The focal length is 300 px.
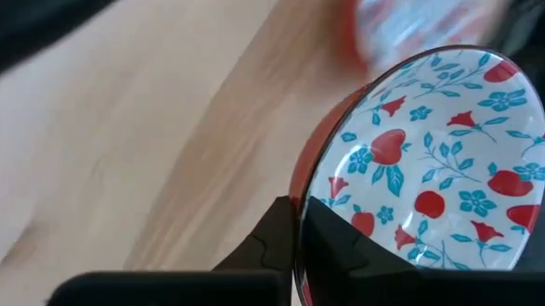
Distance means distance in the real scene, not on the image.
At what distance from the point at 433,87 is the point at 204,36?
13.5cm

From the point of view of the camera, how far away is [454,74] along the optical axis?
0.122 m

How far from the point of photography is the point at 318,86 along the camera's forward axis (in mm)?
244

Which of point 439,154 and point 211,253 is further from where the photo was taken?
point 211,253

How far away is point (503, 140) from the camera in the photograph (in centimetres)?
13.9

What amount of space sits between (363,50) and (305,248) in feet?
0.730

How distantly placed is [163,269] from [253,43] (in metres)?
0.164

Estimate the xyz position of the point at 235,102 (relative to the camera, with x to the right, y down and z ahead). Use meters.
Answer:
(-0.025, -0.035, 0.207)

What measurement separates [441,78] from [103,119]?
0.168 metres

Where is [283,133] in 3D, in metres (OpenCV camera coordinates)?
(0.008, -0.015, 0.232)

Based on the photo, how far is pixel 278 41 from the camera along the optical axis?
218 mm

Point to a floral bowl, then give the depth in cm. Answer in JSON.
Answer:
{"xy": [435, 175], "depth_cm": 14.8}

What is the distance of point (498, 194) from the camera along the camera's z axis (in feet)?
0.471

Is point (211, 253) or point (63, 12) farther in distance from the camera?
point (211, 253)

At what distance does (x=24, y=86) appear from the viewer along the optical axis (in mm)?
145

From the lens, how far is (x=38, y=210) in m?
0.155

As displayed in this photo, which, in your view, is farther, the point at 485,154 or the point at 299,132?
the point at 299,132

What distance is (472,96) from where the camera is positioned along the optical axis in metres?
0.131
